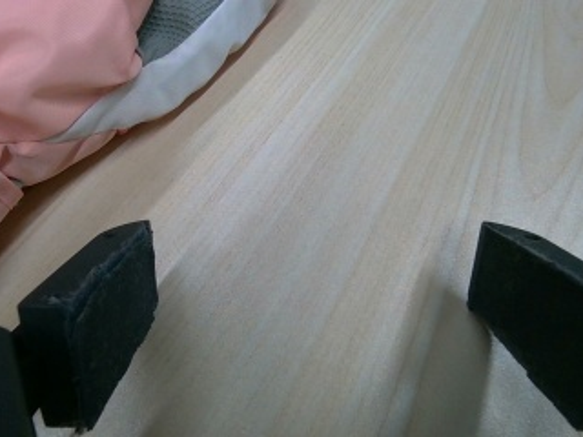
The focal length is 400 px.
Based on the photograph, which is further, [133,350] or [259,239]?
[259,239]

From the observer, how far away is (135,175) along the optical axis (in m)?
0.118

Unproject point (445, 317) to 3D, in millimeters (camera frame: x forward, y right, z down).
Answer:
(101, 39, 25)

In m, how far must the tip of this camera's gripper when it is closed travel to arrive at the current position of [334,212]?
0.010

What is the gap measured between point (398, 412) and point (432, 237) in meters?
0.047

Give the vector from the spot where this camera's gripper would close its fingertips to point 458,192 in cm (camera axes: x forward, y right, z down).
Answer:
(0.6, 4.3, -1.4)

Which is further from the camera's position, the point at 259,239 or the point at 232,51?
the point at 232,51

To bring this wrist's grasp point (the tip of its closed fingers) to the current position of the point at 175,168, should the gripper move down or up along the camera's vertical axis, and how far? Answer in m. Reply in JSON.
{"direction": "up", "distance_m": 0.022}

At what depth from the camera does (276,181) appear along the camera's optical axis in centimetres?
11.9

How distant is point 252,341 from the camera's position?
97 millimetres

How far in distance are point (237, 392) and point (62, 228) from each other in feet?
0.220

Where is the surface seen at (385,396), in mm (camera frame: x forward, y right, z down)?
(92, 22, 41)

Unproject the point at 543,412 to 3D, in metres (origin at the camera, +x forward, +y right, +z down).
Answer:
(0.092, 0.058, 0.045)

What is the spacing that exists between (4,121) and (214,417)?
80 mm

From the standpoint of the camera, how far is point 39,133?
89 millimetres

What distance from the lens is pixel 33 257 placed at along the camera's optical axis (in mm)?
105

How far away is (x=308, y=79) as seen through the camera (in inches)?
5.48

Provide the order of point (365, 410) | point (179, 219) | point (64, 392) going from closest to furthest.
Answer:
point (64, 392) < point (365, 410) < point (179, 219)

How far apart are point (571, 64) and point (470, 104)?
46 millimetres

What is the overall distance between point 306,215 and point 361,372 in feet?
0.144

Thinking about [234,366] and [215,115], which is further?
[215,115]

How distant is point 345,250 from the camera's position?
109mm

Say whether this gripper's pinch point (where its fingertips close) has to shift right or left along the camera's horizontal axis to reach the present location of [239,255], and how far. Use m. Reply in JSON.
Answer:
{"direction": "left", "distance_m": 0.021}

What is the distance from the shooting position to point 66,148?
0.099 meters

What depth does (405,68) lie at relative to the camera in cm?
14.3

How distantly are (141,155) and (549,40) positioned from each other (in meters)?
0.156

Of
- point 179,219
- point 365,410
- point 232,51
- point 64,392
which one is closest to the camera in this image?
point 64,392
